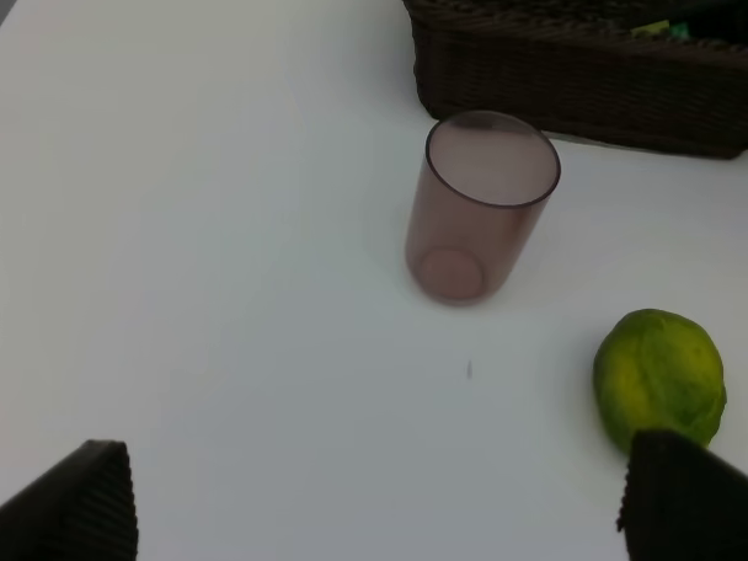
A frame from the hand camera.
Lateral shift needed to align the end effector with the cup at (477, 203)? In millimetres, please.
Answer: right 53 mm
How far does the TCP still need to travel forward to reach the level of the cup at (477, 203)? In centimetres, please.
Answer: 23.4 cm
